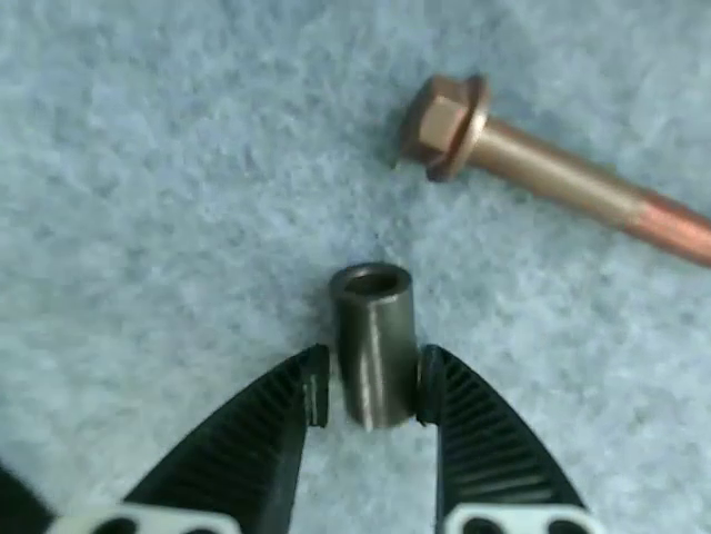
> Find the distance between the surface at (479, 348) and the camera. Give it in cm. Round it. Format: JSON
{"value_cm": 12}
> Checking: how far is the surface at (98, 421) from my camera right now, in cm? Round it. Format: JSON
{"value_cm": 13}
> For this image, determine the depth of the surface at (143, 273). Give it in cm. Round it. Format: JSON
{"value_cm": 12}
> Between the surface at (462, 464) and the surface at (81, 340), which is nearer the lens? Format: JSON
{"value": "surface at (462, 464)"}
